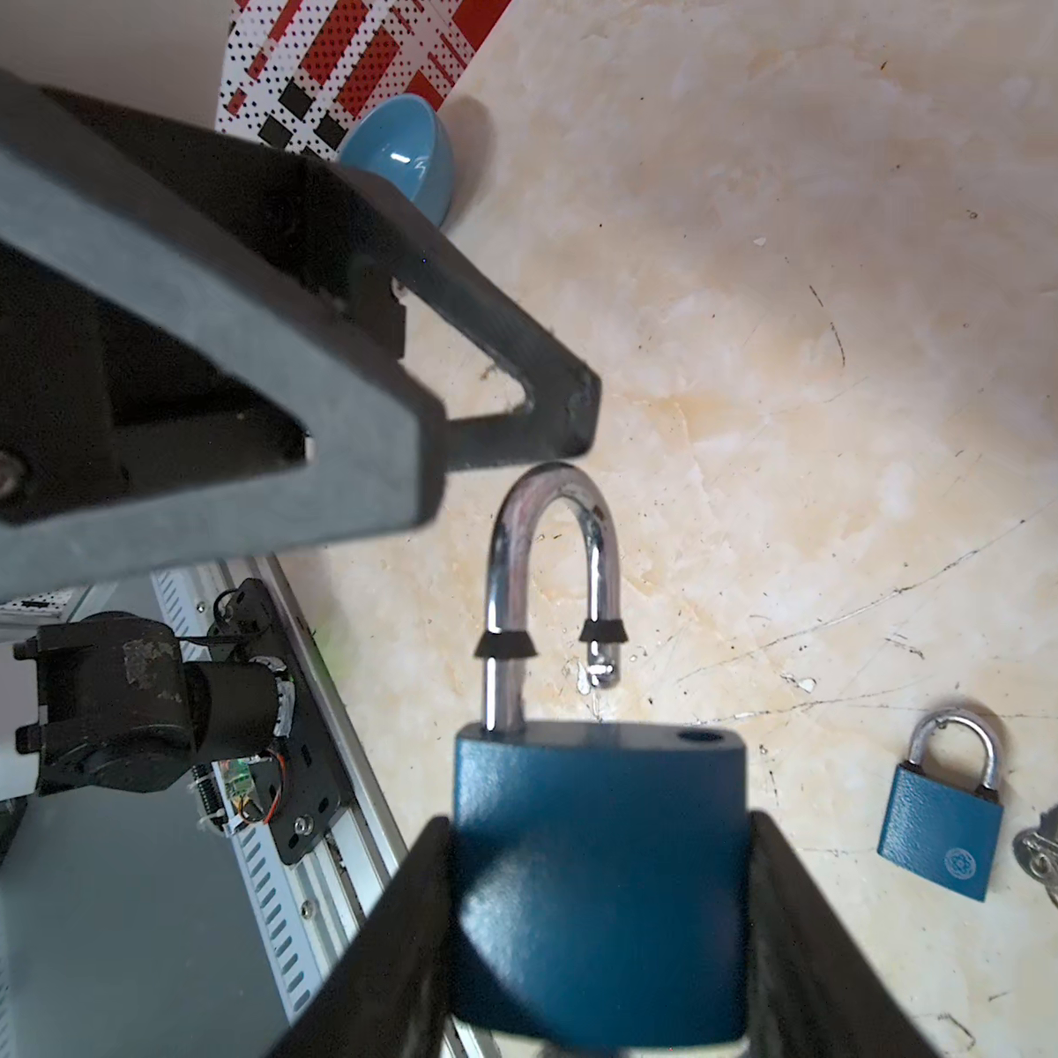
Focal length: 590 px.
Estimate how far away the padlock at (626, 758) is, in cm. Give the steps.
True span ~ 4.2 cm
Edges: (455, 755), (744, 761)
Span in pixels = sqrt((744 - 455)**2 + (761 - 755)**2) = 289 px
Distance = focal length * true span / span in pixels = 590 * 4.2 / 289 = 8.6 cm
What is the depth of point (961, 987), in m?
0.228
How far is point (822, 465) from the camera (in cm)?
29.0
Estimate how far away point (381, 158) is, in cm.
47.8
